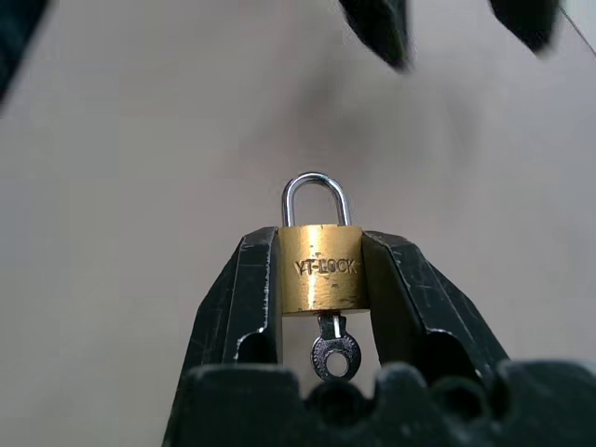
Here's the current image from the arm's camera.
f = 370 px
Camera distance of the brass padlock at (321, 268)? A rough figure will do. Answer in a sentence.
It's about 0.10 metres away.
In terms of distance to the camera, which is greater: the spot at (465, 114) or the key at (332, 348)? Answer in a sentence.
The farther one is the spot at (465, 114).
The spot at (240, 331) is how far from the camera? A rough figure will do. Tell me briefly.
Around 0.06 metres.
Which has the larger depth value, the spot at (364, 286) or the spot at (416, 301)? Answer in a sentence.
My answer is the spot at (364, 286).
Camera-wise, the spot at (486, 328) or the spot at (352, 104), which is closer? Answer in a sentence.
That would be the spot at (486, 328).
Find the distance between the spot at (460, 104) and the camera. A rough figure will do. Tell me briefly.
Roughly 0.23 metres from the viewpoint.
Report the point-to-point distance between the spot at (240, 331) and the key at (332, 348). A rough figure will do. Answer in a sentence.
It comes to 0.04 metres.
